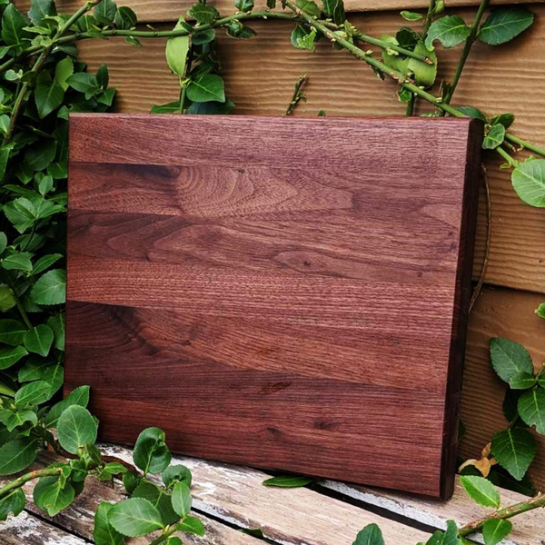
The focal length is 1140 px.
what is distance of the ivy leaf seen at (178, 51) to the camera 108.8 centimetres
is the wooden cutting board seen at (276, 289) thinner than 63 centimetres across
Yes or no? yes
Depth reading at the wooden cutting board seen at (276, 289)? 96.5 centimetres
